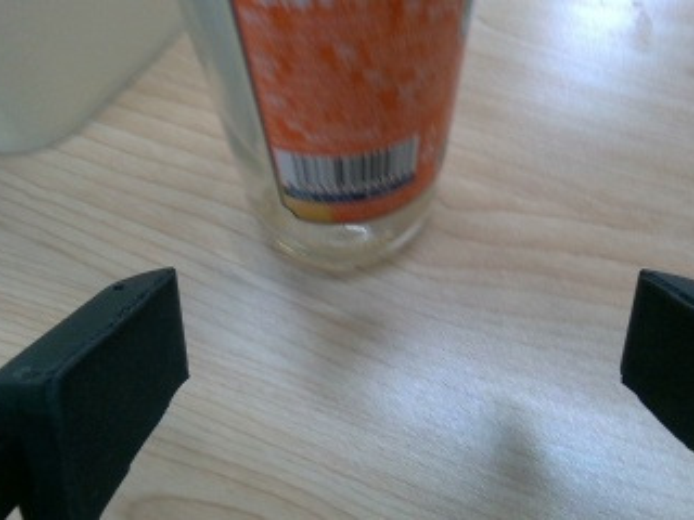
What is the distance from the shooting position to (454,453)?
12.2 cm

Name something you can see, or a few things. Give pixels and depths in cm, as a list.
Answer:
- bottle (345, 131): 9.5 cm

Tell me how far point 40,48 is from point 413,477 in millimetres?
182

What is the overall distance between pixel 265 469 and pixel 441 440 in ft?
0.153

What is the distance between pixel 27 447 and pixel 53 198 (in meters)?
0.140

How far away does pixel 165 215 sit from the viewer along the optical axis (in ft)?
0.542

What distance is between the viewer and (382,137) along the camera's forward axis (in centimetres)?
9.9

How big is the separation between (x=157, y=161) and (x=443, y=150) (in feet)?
0.364

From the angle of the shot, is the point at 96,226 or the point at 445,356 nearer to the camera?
the point at 445,356

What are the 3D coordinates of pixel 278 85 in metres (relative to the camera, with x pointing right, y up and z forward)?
(-0.013, 0.032, 0.087)

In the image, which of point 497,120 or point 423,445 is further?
point 497,120

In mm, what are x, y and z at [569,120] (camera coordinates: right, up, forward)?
(87, 54, 180)

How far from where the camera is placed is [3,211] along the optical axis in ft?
0.556

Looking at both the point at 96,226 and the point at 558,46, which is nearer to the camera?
the point at 96,226

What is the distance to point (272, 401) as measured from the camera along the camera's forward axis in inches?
5.18

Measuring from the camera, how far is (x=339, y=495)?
119 mm

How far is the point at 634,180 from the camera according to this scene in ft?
0.538

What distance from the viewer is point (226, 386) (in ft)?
0.441
